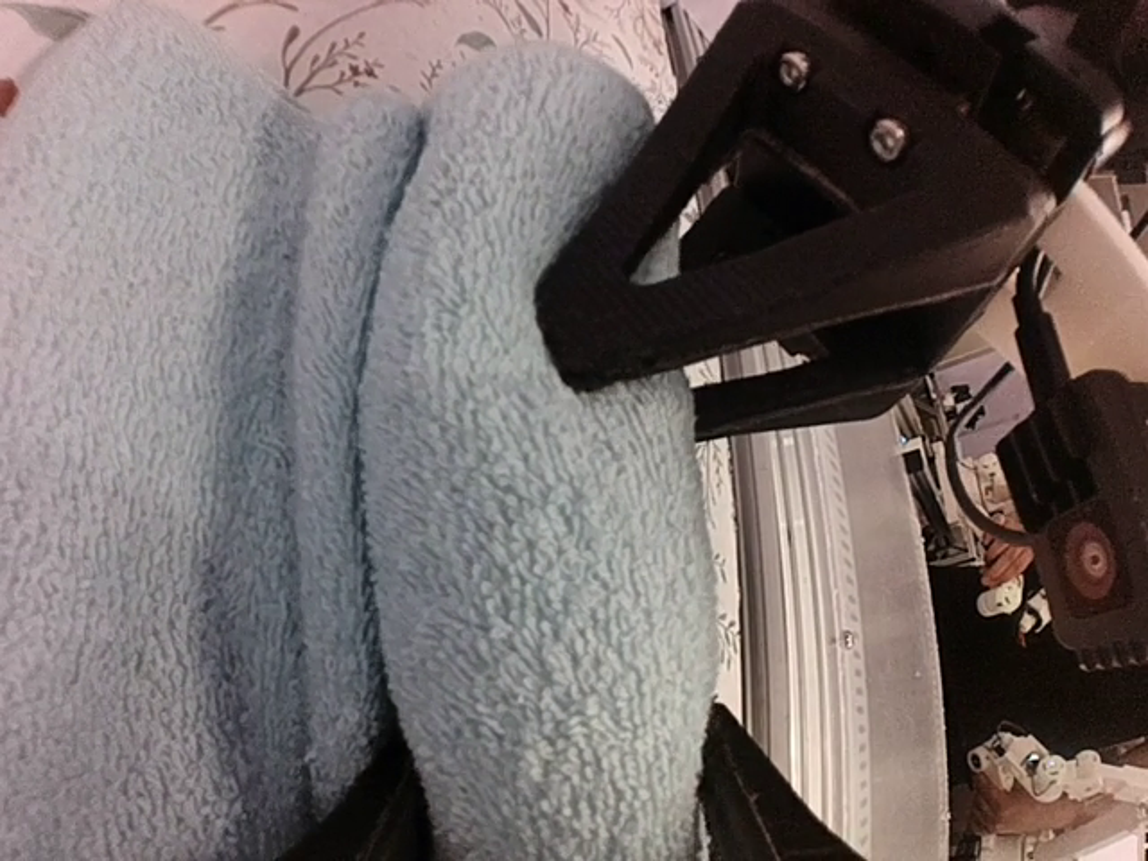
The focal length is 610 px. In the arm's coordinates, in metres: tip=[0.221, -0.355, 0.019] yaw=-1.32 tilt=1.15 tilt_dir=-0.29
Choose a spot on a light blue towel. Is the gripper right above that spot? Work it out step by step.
Light blue towel: pixel (217, 250)
Going straight down, the gripper lands at: (488, 725)
Gap right in the image ~ -0.070 m
Gap up in the image ~ 0.070 m
Image right, in the arm's axes = (cos(yaw), sin(yaw)) = (cos(-1.32), sin(-1.32)) = (0.248, -0.969)
Image up, in the arm's axes = (-sin(yaw), cos(yaw)) = (0.969, 0.248)
Move = gap right * image right + gap up * image up = -0.070 * (0.248, -0.969) + 0.070 * (0.969, 0.248) = (0.050, 0.085) m
New position = tip + move = (0.221, -0.355) + (0.050, 0.085) = (0.271, -0.270) m
Distance to move = sqrt(0.050**2 + 0.085**2) = 0.099 m
Lined up (within 0.02 m)? 0.099 >= 0.02, so no
